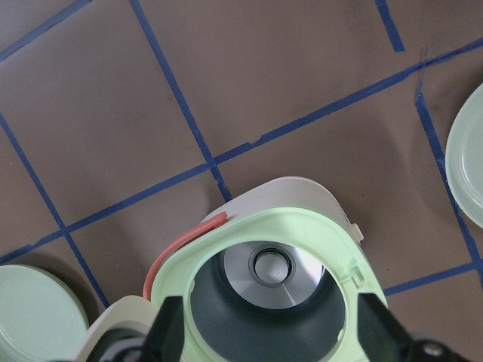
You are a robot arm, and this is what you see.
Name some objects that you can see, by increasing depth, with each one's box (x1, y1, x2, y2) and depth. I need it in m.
1. white plate: [445, 84, 483, 228]; 0.367 m
2. white plate: [0, 265, 88, 362]; 0.532 m

